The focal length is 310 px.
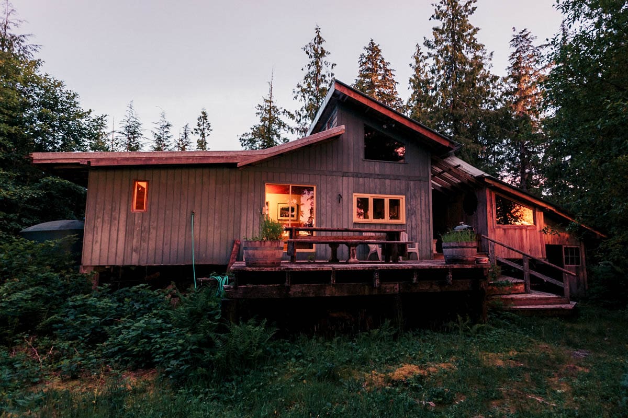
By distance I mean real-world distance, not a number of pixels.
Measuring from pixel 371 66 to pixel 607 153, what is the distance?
17410mm

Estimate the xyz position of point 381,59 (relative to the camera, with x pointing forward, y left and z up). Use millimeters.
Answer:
(22516, -4945, 10902)

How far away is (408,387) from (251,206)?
6.21 metres

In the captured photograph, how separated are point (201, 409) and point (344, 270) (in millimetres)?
3024

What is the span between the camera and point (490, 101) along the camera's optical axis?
63.6ft

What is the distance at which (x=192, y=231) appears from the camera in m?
8.29

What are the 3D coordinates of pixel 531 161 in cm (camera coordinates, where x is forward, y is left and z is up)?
(1730, -1219, 265)

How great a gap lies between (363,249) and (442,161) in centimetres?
464

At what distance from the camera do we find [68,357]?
4.73m

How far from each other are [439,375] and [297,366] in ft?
6.43

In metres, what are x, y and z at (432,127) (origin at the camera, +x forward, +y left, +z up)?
(18.42, -7.08, 4.89)

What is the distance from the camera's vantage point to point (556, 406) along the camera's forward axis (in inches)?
135

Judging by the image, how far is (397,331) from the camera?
584cm

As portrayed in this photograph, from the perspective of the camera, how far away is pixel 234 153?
8328 millimetres

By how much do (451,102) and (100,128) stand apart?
19287mm

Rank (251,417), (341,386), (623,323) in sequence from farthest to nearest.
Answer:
(623,323) → (341,386) → (251,417)

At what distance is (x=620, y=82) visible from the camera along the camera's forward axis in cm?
765

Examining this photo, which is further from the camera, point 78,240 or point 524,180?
point 524,180

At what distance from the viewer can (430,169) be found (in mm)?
11188

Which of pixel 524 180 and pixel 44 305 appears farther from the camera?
pixel 524 180

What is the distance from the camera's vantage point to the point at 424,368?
4488 mm

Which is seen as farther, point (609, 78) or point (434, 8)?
point (434, 8)

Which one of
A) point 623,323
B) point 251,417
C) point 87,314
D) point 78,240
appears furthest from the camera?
point 78,240
